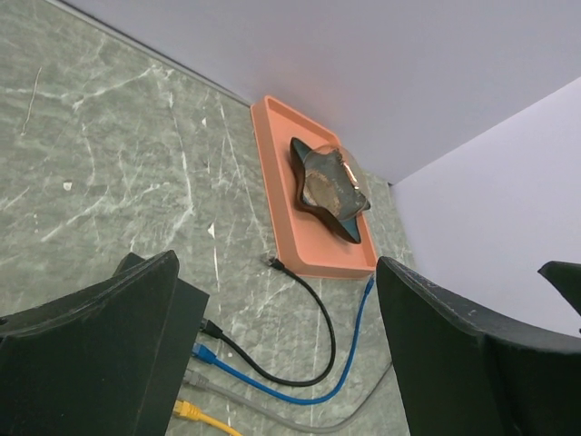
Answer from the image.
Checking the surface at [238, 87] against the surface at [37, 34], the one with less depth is the surface at [37, 34].
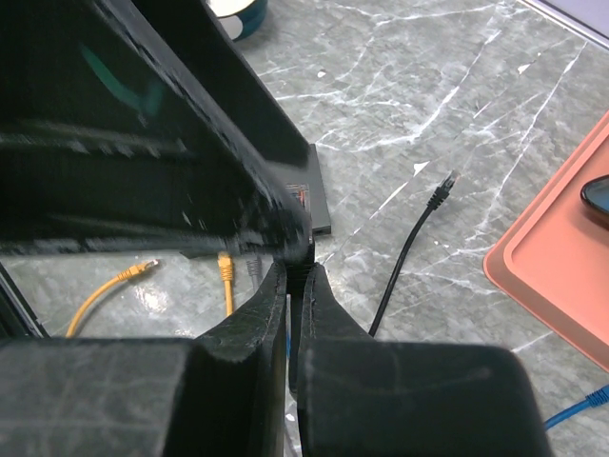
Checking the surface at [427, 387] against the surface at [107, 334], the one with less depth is the surface at [427, 387].
